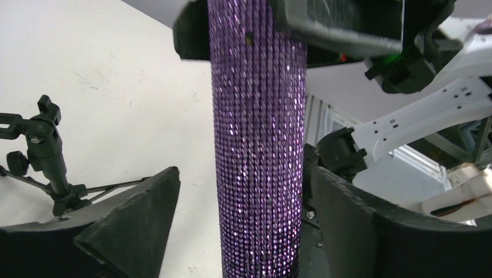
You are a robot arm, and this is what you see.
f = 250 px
How far is the clip tripod stand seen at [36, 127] beyond where the jaws currently end, along the gripper axis?

Looks like 4.5 cm.

From fingertips to the glittery purple microphone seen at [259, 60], what's the distance?

The glittery purple microphone is 7.8 cm away.

am i left of the clip tripod stand
Return a boolean.

false

